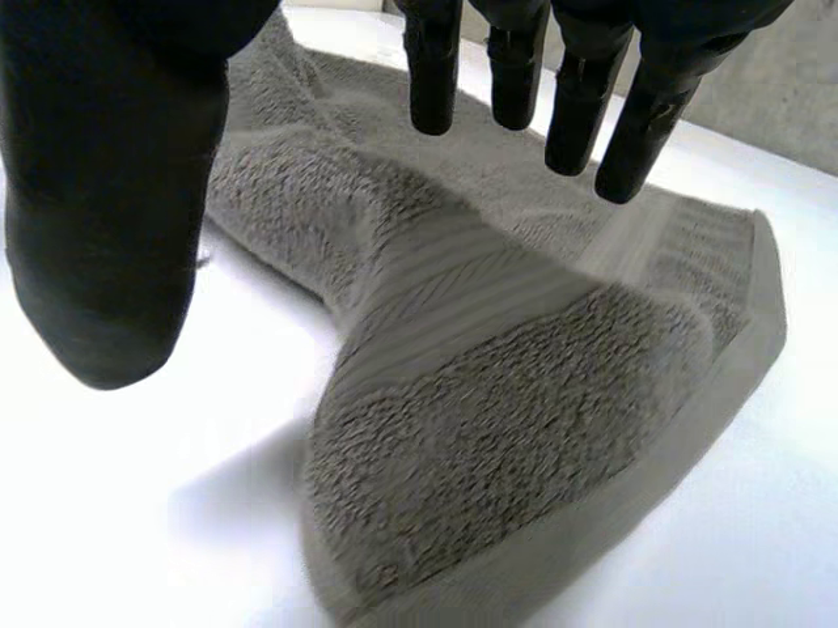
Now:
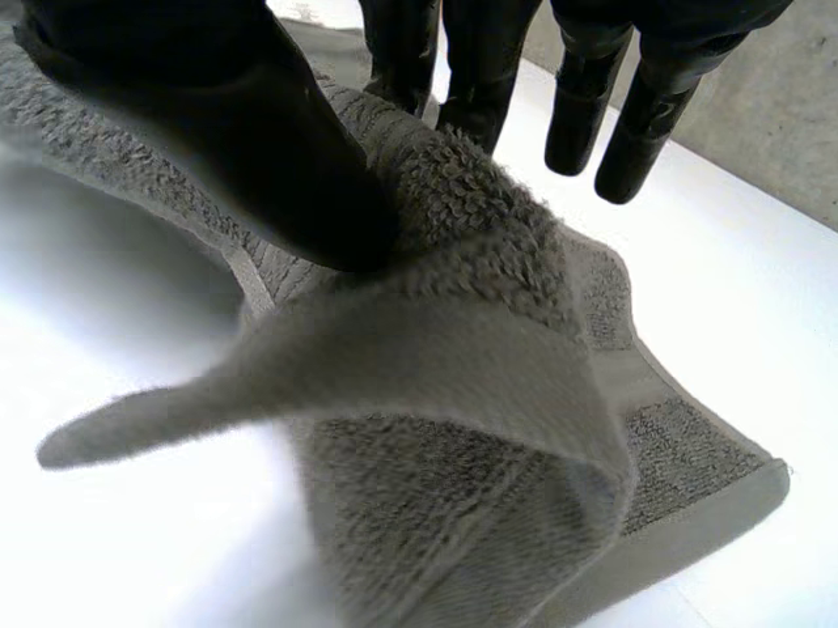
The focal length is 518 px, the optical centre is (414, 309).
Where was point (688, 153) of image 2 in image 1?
[698, 129]
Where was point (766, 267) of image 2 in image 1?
[824, 229]
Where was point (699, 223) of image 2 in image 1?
[744, 194]
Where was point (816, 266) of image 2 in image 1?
out of view
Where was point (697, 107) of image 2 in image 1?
[704, 85]
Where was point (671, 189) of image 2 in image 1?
[703, 164]
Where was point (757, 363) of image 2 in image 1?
out of view
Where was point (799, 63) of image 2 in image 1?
[808, 27]
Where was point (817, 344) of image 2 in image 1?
out of view
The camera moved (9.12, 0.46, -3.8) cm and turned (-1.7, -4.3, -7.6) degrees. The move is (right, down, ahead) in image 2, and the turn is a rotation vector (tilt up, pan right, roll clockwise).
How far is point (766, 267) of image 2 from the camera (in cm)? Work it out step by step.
Match in image 1: (824, 229)
Lens distortion: small
Corrected for the turn = (824, 229) rotated by (1.7, 4.3, 7.6) degrees = (902, 269)
Disparity in x = 902 − 766 = 136 px
Pixels from centre = 902 − 414 = 488 px
Depth = (focal length × move right − pixels from centre × move ahead) / disparity = (518 × 9.12 − 488 × (-3.8)) / 136 = (4724.16 − (-1854.4)) / 136 = 6578.56 / 136 = 48.4 cm
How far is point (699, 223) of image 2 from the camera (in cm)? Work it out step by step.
Match in image 1: (744, 194)
Lens distortion: small
Corrected for the turn = (744, 194) rotated by (1.7, 4.3, 7.6) degrees = (818, 221)
Disparity in x = 818 − 699 = 119 px
Pixels from centre = 818 − 414 = 404 px
Depth = (focal length × move right − pixels from centre × move ahead) / disparity = (518 × 9.12 − 404 × (-3.8)) / 119 = (4724.16 − (-1535.2)) / 119 = 6259.36 / 119 = 52.6 cm
